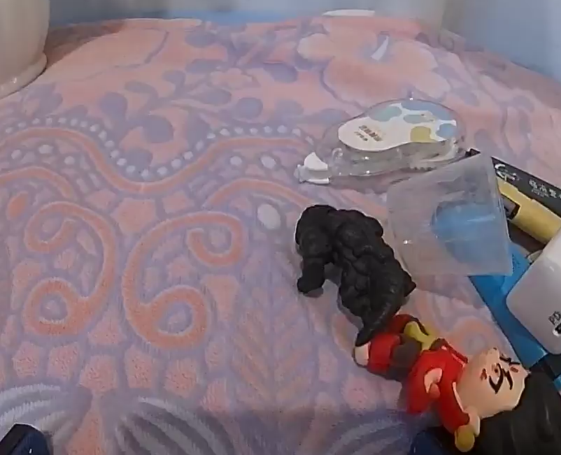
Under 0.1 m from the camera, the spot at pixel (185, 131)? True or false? false
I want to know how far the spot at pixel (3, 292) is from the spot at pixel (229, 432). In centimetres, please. 9 cm
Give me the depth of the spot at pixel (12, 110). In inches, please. 8 in
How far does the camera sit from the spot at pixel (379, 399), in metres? 0.11 m
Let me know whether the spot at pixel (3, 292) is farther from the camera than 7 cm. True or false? true
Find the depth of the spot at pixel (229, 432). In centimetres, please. 10 cm
